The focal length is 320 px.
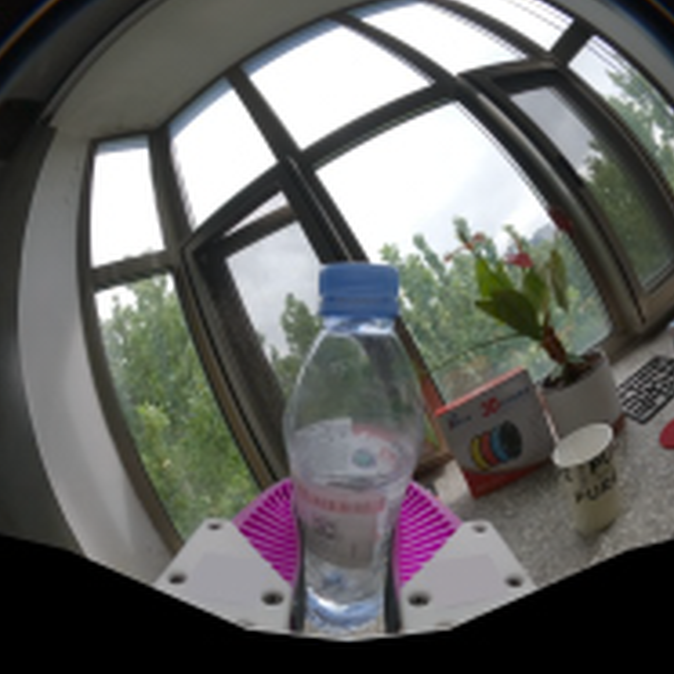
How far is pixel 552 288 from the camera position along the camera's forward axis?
0.54 meters

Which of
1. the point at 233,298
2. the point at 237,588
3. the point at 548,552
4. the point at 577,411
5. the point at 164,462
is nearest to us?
the point at 237,588

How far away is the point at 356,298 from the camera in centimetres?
9.4

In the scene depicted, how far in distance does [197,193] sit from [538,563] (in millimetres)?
1678

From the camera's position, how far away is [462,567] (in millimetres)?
68

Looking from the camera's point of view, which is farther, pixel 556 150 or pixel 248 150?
pixel 248 150

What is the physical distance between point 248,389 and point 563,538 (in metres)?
1.01

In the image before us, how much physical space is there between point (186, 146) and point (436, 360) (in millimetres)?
1633

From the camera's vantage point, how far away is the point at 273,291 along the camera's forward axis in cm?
106.3

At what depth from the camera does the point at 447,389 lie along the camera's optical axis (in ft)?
3.04

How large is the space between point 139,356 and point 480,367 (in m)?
1.17

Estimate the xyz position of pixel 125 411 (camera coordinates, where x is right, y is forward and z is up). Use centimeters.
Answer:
(-74.2, 89.8, -24.6)

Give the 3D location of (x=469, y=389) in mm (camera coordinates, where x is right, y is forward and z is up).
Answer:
(404, 903, -157)

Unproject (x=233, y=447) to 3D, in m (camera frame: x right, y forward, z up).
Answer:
(-0.378, 1.060, -0.396)

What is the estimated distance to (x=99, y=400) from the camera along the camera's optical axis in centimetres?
84.3

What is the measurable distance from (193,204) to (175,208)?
0.367 ft

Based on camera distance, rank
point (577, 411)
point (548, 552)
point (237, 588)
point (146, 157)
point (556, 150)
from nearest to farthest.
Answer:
point (237, 588), point (548, 552), point (577, 411), point (556, 150), point (146, 157)

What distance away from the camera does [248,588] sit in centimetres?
6.1

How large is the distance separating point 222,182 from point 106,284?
660 millimetres

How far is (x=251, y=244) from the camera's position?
3.604 ft

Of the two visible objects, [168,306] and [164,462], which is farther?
[168,306]

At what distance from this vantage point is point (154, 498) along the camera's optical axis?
81.9 cm

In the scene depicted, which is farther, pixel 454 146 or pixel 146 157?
pixel 146 157
